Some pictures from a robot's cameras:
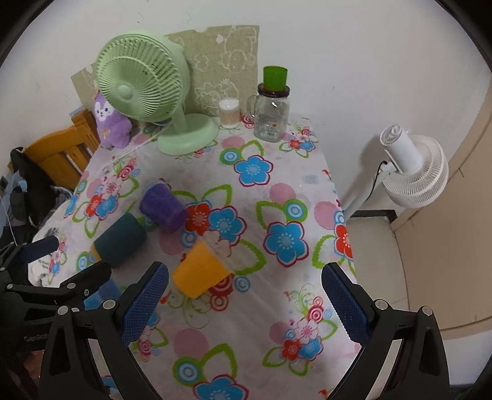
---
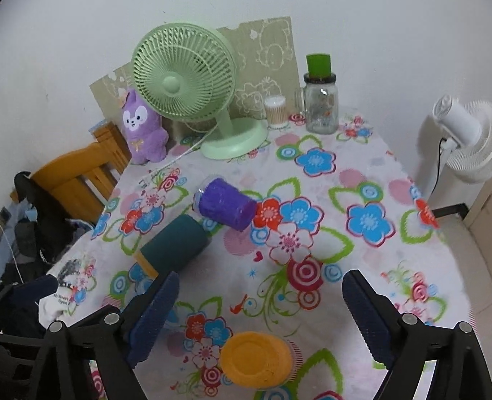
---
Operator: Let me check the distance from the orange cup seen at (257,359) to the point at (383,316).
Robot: 12.9 centimetres.
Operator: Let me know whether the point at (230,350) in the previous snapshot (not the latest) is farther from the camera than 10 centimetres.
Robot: Yes.
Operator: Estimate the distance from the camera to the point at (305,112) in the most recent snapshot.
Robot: 48.2 centimetres.
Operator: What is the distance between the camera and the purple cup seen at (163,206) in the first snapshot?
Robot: 30.0 centimetres.
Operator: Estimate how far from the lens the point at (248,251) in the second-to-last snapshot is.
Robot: 31.6 centimetres.
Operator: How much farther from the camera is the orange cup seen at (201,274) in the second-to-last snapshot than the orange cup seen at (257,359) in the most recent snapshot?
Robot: 9.6 centimetres.
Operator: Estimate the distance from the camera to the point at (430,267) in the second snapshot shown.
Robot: 22.4 centimetres.
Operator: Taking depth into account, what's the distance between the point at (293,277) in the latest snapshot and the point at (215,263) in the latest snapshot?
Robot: 11.9 centimetres.
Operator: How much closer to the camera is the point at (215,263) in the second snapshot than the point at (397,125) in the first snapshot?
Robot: 7.3 centimetres.
